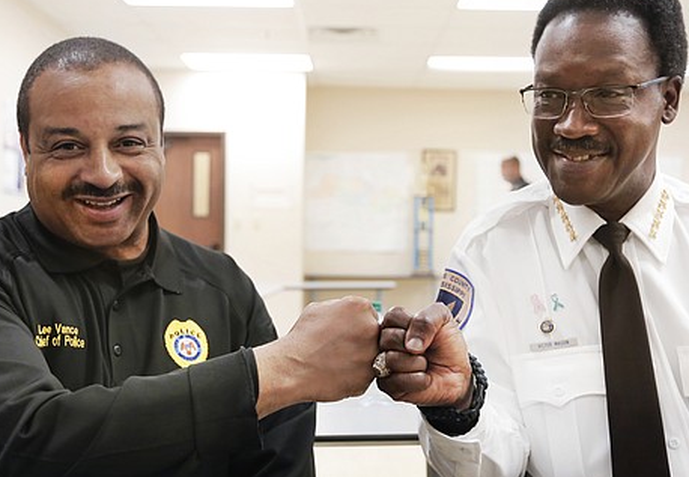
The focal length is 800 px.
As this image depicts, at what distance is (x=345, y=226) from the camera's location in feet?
30.5

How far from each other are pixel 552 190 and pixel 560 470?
1.57 feet

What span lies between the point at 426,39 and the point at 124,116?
608cm

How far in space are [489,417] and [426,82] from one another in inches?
315

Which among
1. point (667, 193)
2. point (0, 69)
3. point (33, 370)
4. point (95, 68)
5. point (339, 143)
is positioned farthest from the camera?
point (339, 143)

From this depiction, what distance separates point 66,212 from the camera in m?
1.23

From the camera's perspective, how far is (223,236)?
8.59 meters

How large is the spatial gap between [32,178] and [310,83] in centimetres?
818

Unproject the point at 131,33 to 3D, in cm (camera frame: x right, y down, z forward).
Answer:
(-182, -175, 689)

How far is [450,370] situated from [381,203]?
817cm

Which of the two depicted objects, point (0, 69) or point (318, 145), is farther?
point (318, 145)

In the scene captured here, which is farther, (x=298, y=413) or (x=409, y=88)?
(x=409, y=88)

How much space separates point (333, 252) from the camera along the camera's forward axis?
9287 millimetres

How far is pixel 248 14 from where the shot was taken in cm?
623

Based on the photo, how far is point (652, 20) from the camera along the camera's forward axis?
1.36m

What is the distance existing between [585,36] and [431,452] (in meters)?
0.72

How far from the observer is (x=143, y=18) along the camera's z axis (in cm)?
638

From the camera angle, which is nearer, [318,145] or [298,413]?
[298,413]

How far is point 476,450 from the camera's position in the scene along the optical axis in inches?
49.2

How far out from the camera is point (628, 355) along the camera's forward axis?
1276 millimetres

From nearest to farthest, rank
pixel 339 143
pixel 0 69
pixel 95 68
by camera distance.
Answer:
pixel 95 68
pixel 0 69
pixel 339 143

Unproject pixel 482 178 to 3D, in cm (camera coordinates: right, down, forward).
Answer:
(159, -70, 937)

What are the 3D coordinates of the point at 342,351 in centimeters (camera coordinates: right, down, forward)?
(0, 15, 104)
